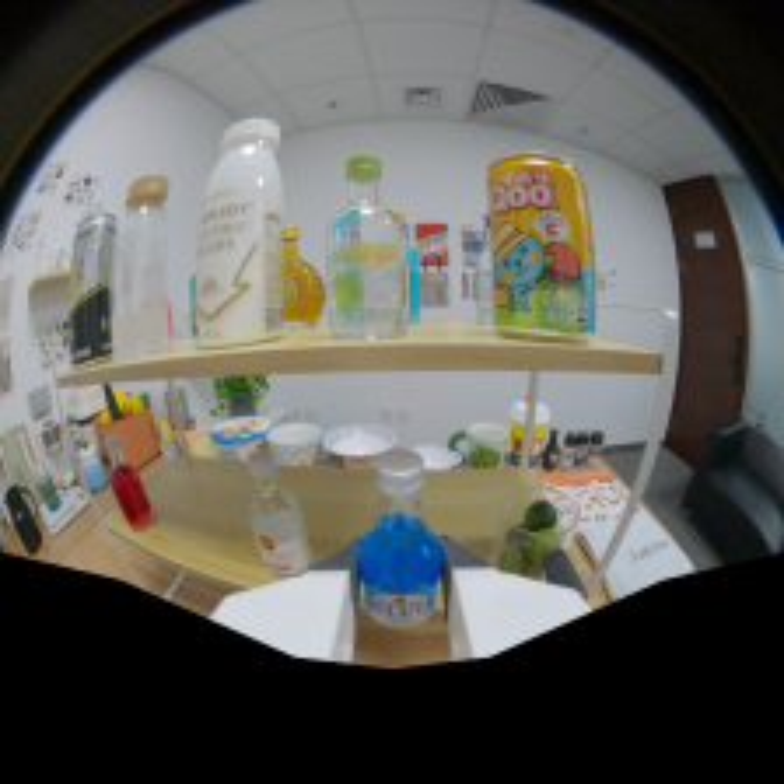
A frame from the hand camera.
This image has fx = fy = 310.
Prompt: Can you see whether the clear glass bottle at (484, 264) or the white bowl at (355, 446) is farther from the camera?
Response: The white bowl

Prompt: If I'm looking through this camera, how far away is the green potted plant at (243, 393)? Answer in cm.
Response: 133.5 centimeters

